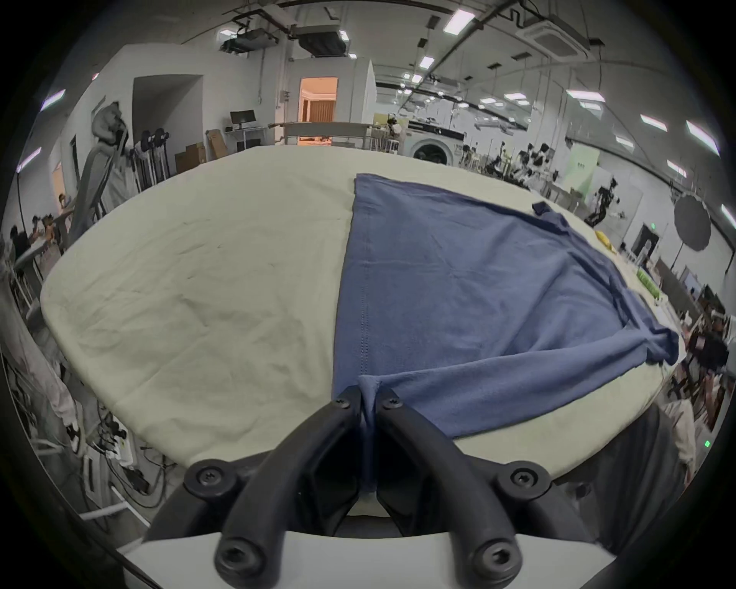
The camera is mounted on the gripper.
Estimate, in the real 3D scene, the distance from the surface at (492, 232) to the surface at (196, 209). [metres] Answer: 0.435 metres
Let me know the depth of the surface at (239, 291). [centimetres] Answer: 13.4 centimetres
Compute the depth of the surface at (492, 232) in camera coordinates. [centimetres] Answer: 27.9 centimetres
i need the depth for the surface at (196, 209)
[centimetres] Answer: 23.5 centimetres
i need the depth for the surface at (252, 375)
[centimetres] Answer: 9.9 centimetres
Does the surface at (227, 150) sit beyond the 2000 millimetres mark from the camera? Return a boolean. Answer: True
